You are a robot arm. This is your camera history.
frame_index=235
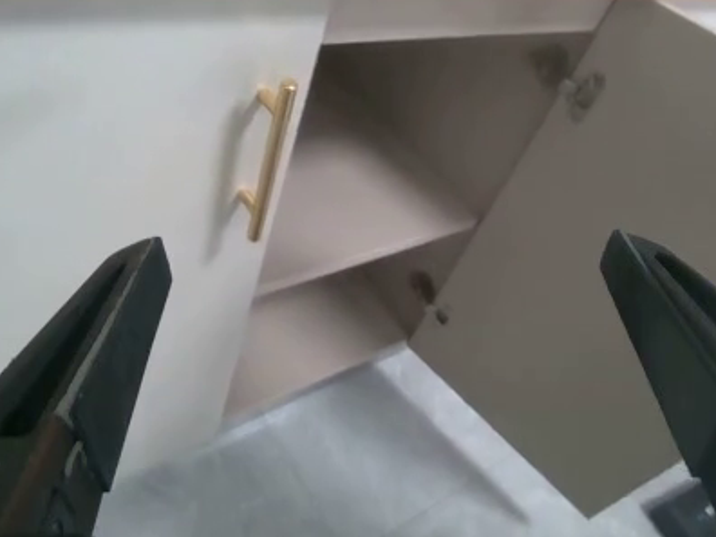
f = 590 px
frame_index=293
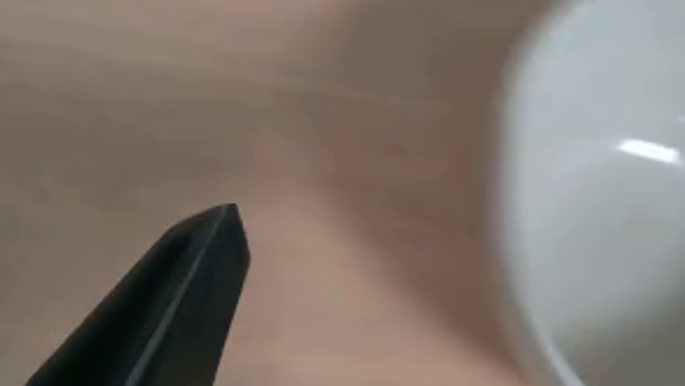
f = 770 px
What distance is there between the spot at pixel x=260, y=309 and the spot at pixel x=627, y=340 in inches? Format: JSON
{"estimate_in": 4.0}
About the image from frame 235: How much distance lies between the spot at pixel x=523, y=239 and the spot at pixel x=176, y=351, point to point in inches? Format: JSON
{"estimate_in": 18.0}
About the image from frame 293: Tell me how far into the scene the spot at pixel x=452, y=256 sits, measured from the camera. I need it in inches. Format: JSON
{"estimate_in": 8.2}
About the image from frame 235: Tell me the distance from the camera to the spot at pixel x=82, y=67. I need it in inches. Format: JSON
{"estimate_in": 11.5}
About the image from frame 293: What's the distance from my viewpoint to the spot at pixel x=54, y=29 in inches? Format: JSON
{"estimate_in": 8.7}
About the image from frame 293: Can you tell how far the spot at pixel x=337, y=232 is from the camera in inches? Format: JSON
{"estimate_in": 8.1}
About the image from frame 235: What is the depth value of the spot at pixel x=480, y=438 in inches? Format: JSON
{"estimate_in": 44.0}
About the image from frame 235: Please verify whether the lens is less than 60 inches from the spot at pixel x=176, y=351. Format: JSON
{"estimate": true}
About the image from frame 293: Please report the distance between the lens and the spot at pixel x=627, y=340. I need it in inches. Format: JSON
{"estimate_in": 8.1}
